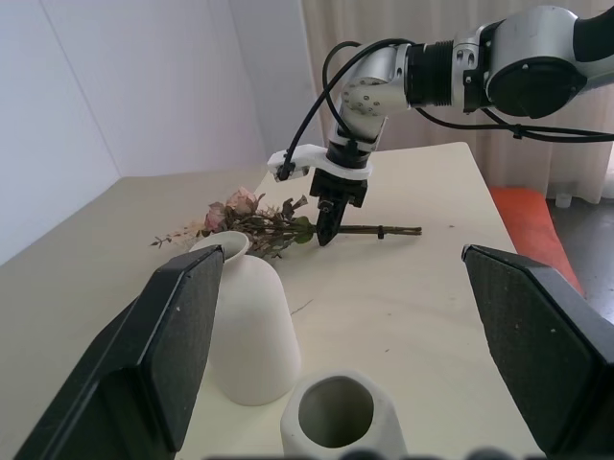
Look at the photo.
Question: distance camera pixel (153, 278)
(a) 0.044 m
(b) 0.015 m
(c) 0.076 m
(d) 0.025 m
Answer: c

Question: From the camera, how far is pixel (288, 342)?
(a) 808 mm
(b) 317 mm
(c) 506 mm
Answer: b

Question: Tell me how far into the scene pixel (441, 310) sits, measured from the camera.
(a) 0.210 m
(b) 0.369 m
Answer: b

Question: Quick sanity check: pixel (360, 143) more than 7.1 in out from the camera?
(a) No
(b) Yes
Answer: b

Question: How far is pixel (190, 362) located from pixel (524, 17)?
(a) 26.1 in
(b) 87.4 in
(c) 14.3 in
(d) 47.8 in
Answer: c

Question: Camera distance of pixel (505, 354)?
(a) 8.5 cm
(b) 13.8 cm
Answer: a

